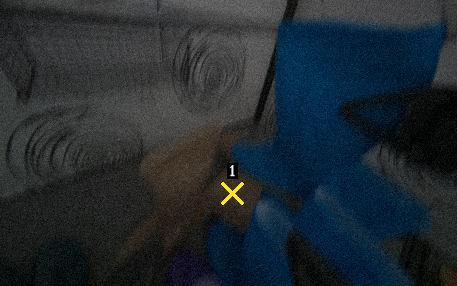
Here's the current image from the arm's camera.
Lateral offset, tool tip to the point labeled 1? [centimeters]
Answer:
1.6 right
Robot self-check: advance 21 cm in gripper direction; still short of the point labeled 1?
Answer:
yes
